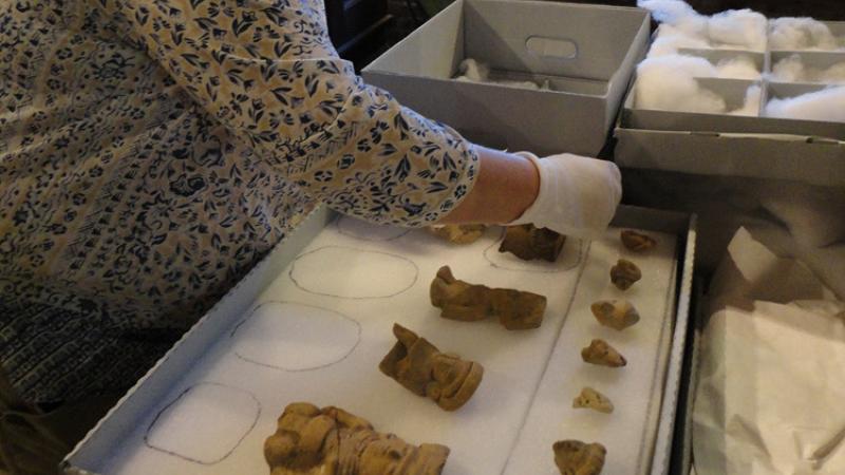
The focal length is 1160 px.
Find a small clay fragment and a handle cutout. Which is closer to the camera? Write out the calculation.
Small clay fragment: at (485, 302), depth: about 110.6 cm
Handle cutout: at (551, 48), depth: about 150.5 cm
Depths: 110.6 < 150.5
Answer: small clay fragment
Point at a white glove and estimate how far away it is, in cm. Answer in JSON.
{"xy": [574, 194], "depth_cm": 112.5}
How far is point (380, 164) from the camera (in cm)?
95.9
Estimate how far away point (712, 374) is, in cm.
109.8
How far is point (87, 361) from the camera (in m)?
1.12
